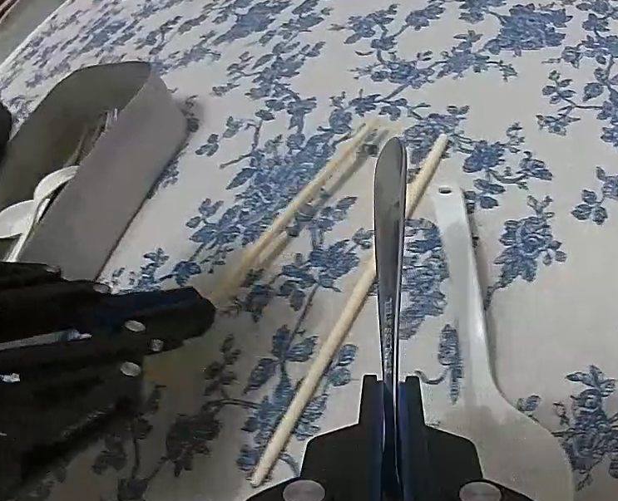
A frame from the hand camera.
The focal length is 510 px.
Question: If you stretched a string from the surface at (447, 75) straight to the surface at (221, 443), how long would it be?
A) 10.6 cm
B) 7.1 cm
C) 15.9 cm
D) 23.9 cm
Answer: D

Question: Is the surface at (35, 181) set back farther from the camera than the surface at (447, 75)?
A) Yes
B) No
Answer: A

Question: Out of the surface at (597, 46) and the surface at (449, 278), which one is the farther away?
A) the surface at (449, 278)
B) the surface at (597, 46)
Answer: B

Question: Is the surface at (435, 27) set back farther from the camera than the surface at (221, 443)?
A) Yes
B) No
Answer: A

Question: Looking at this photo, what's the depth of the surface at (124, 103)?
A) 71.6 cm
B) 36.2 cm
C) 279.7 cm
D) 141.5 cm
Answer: B

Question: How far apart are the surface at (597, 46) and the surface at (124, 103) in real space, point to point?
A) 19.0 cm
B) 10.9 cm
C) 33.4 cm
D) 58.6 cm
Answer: C

